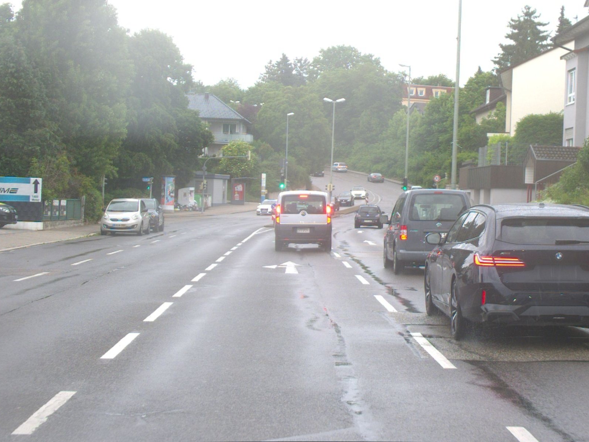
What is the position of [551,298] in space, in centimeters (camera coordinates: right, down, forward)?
(256, 76, 1254)

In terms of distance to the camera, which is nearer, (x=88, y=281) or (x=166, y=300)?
(x=166, y=300)

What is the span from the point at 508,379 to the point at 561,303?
92 cm

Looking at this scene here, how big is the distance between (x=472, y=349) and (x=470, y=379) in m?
1.89

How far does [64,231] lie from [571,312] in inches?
1551

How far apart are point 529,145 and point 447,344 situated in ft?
166

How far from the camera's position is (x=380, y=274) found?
26.1 metres

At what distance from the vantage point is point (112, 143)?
214ft

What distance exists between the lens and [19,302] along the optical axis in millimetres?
18105

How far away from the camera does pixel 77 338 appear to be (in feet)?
45.5

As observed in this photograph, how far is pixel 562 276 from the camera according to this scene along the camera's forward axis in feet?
41.3

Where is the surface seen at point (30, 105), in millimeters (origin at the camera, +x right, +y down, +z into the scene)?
(-11800, -5134, 56406)

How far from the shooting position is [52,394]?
32.1ft

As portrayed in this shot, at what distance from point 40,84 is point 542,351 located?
1815 inches

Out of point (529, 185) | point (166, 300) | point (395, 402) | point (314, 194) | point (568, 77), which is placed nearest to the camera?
point (395, 402)

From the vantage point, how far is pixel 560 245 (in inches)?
496

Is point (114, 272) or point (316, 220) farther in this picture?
point (316, 220)

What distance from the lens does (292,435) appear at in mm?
8168

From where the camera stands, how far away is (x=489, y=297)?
12.6 metres

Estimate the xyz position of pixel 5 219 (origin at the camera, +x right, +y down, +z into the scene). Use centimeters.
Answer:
(-1160, -5, 5079)

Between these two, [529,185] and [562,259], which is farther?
[529,185]

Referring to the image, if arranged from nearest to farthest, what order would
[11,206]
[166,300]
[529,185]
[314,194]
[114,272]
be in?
[166,300]
[114,272]
[314,194]
[11,206]
[529,185]

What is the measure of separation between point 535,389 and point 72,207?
48940 mm
